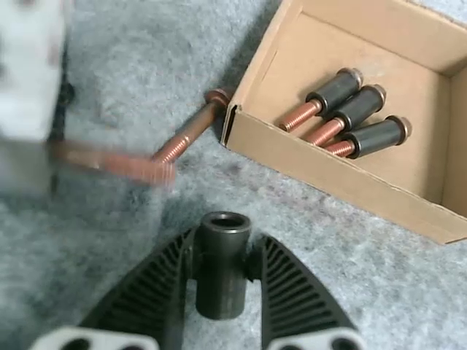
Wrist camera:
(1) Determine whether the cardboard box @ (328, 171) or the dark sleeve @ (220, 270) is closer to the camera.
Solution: dark sleeve
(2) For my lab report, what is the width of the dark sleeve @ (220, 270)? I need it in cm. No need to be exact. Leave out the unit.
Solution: 2
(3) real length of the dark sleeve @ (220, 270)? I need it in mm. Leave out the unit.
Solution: 38
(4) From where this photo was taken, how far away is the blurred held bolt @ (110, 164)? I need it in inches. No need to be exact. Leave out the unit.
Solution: 7
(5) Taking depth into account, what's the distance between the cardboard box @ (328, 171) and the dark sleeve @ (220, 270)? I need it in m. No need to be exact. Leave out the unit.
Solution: 0.10
